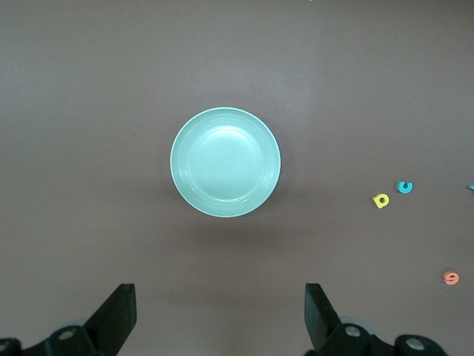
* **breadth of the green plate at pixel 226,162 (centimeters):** 19.7
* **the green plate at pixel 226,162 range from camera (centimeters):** 53.3
